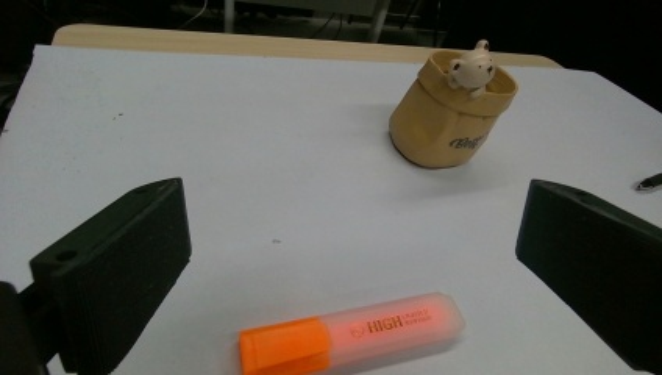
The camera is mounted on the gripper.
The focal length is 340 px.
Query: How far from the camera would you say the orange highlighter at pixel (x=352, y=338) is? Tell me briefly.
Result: 17cm.
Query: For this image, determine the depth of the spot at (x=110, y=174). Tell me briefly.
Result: Its depth is about 21cm.
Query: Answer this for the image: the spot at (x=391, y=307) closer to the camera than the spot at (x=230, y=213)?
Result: yep
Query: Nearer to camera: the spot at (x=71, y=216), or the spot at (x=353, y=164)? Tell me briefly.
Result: The nearer one is the spot at (x=71, y=216).
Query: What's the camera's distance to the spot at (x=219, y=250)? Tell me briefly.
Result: The depth is 20cm.
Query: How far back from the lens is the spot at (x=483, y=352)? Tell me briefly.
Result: The spot at (x=483, y=352) sits about 19cm away.
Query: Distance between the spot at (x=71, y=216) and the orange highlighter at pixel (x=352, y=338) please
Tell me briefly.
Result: ~17cm
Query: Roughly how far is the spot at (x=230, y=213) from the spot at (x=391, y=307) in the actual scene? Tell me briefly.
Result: Somewhere around 11cm.
